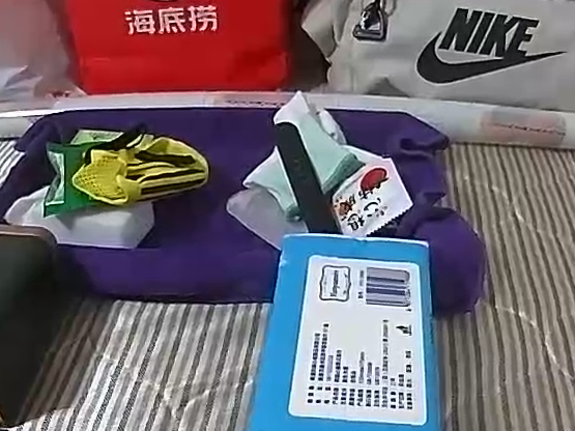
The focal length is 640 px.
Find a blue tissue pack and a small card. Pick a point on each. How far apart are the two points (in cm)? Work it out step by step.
Blue tissue pack: at (349, 415), depth: about 28.5 cm
Small card: at (372, 196), depth: about 45.4 cm
Difference across the image: about 12.1 cm
Depth difference = 45.4 - 28.5 = 16.9 cm
Straight-line distance = sqrt(difference across the image^2 + depth difference^2) = sqrt(12.1^2 + 16.9^2) = 20.8 cm
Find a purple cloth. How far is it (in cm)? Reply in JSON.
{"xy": [199, 252], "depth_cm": 41.3}
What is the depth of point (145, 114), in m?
0.569
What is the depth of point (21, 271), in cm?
36.7
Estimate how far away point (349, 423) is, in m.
0.282
